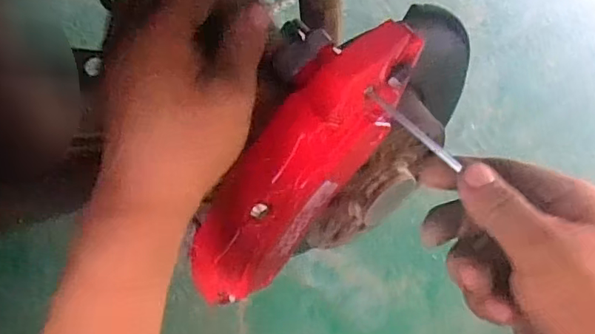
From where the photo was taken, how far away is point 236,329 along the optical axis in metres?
0.707

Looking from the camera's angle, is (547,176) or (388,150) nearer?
(547,176)

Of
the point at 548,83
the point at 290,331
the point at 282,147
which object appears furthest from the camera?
the point at 548,83

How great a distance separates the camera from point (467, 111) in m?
0.876

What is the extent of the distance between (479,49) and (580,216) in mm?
756

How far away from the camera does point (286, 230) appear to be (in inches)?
13.58

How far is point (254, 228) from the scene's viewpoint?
0.333 meters

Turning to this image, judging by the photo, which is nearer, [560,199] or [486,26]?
[560,199]

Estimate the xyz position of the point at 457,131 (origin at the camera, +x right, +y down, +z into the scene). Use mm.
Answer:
(258, -57, 857)

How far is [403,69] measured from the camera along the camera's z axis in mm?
329

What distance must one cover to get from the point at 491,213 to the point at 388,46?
0.402 feet

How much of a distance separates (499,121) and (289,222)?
641mm

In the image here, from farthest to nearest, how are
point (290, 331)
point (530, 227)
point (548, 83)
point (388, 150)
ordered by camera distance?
point (548, 83), point (290, 331), point (388, 150), point (530, 227)

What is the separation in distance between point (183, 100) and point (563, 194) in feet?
0.604

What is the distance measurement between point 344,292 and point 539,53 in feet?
1.839

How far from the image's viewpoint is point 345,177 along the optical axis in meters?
0.343

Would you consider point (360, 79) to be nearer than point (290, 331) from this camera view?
Yes

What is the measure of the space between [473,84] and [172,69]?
2.464 feet

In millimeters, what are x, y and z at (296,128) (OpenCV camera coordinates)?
(-1, -22, 309)

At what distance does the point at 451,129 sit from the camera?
0.859 meters

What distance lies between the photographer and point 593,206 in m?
0.242

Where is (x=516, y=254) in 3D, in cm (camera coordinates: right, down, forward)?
(9.8, 3.9, 23.7)

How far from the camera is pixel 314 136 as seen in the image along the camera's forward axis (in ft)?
0.997
